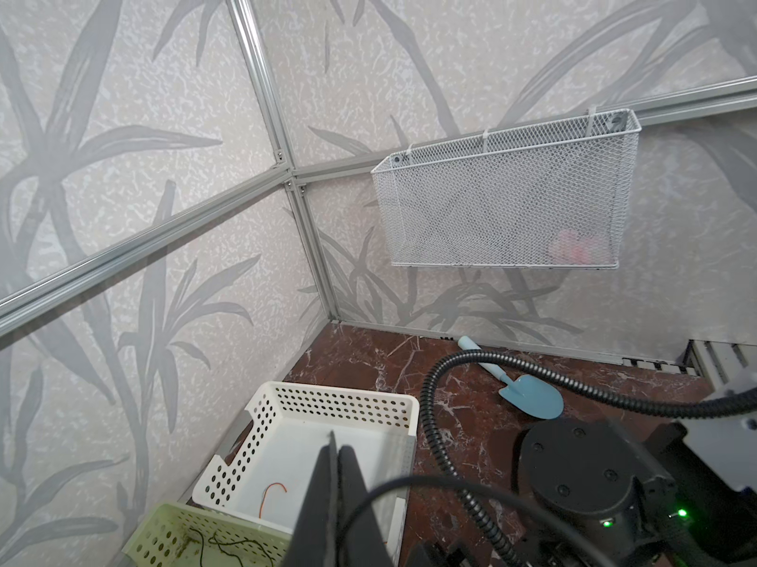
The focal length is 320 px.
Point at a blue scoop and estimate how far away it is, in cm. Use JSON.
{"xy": [537, 398], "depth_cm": 51.6}
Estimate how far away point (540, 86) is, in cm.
47.6
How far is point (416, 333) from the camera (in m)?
0.745
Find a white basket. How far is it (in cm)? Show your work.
Pixel: (518, 195)
Opposite edges: (502, 130), (526, 266)
Size in pixels = sqrt((526 - 502)**2 + (266 - 130)**2) = 138 px
Physical size ~ 20.4 cm
Depth = focal length * physical size / size in pixels = 320 * 20.4 / 138 = 47.3 cm
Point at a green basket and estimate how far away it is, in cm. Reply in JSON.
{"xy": [165, 542], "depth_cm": 45.2}
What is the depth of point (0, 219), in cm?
37.6
